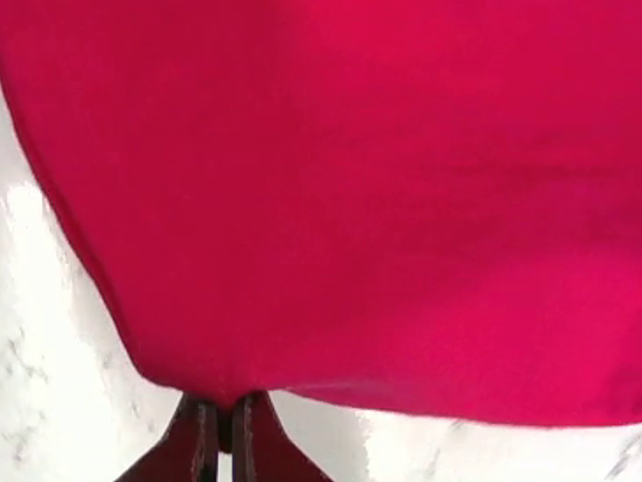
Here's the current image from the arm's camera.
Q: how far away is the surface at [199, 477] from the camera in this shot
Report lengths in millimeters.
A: 89 millimeters
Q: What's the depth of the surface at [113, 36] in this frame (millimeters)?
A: 233 millimeters
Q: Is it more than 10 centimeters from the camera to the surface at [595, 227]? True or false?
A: true
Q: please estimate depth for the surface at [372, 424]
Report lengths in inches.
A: 12.0 inches
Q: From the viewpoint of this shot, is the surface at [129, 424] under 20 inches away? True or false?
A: true
